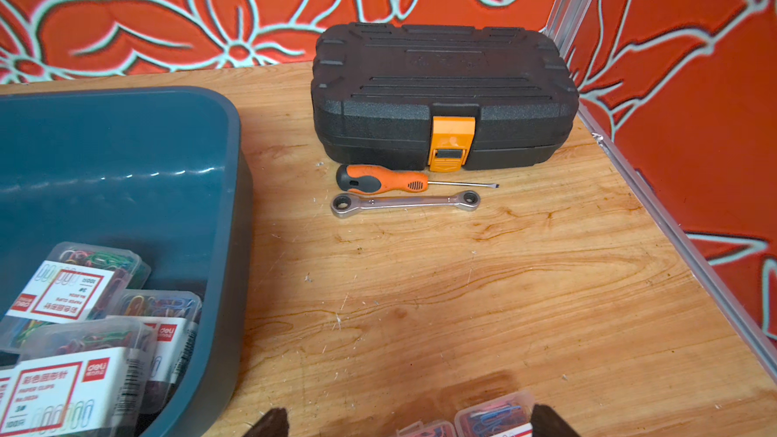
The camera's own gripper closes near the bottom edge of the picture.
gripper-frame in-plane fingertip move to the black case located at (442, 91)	right: 25 millimeters, up: 93 millimeters
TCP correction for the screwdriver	left: 25 millimeters, up: 27 millimeters
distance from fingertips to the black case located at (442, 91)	244 millimeters
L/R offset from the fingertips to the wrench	left: 8 millimeters
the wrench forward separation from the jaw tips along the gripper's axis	204 millimeters
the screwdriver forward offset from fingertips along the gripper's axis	205 millimeters
